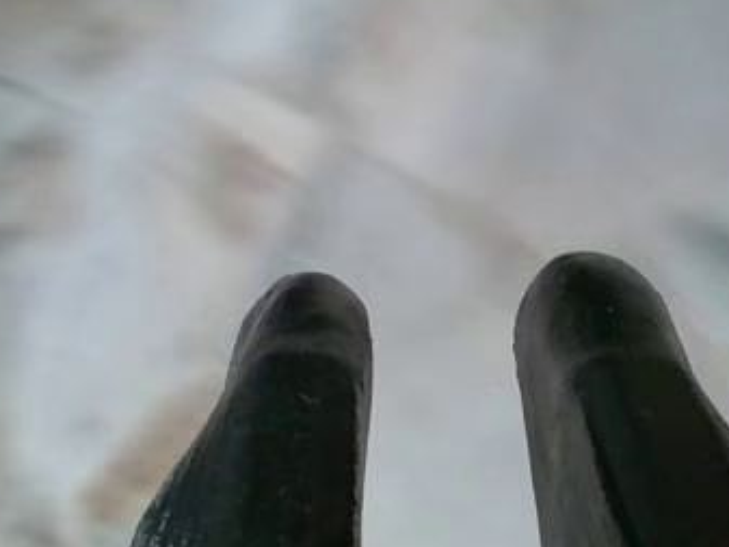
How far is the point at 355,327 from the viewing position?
0.297 feet

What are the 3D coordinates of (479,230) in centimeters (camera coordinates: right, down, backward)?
(12.1, -4.6, -90.5)

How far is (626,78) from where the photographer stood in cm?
88.3

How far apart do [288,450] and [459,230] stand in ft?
2.835

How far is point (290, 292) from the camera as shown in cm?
9.2

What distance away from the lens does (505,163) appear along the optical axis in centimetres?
92.3

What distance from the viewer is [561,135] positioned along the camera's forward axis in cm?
89.9

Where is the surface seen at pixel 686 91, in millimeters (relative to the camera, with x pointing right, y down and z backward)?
(319, -180, -843)

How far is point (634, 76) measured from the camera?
2.882 feet

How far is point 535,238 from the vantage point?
2.830ft

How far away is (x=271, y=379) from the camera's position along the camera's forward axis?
73mm

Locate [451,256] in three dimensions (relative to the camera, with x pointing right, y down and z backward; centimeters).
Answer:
(9.2, -1.9, -91.0)

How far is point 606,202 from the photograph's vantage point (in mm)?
840
